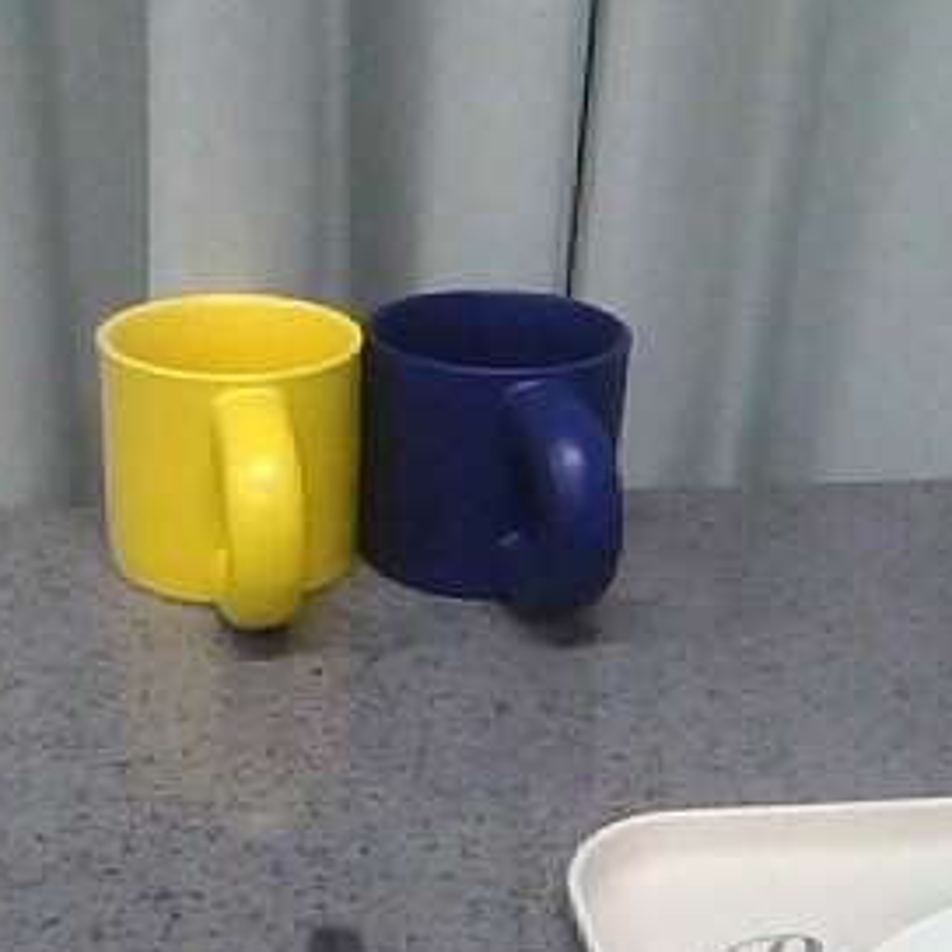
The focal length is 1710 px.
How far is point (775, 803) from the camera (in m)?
0.470
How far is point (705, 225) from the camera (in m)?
0.620
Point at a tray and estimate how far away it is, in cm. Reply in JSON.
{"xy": [726, 922], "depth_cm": 42.3}
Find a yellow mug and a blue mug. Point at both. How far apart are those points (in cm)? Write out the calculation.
Yellow mug: pixel (229, 390), depth ≈ 53.3 cm
Blue mug: pixel (491, 386), depth ≈ 53.8 cm
Offset across the image ≈ 8.2 cm
Depth offset = 53.8 − 53.3 = 0.5 cm
Distance = √(offset across the image² + depth offset²) = √(8.2² + 0.5²) = 8.2 cm
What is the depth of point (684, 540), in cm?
62.2
